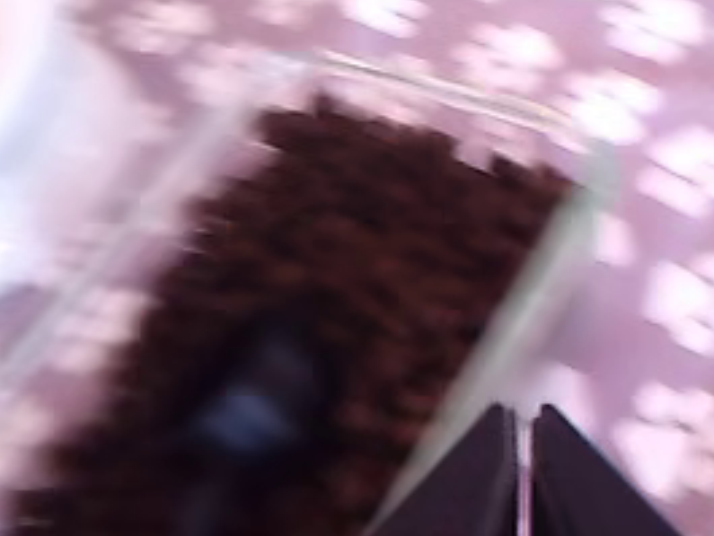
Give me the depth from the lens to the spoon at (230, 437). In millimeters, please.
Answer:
Approximately 287 mm.
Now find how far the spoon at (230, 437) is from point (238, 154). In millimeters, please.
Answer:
Looks like 93 mm.
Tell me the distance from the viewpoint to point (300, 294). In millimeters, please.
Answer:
Estimated at 323 mm.
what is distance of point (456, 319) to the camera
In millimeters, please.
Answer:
Somewhere near 304 mm.
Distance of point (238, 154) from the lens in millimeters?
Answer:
348 mm, roughly.
